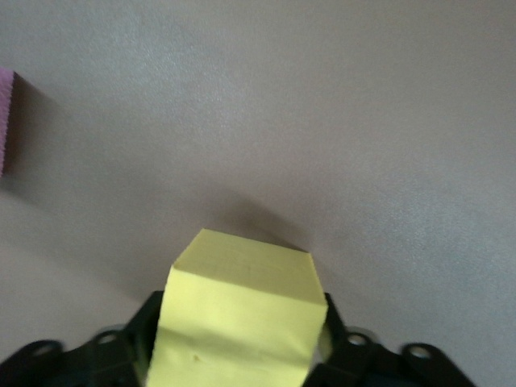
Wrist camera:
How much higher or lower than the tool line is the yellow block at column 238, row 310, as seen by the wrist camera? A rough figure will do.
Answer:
up: 0.02 meters
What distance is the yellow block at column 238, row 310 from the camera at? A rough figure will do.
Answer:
roughly 0.12 meters
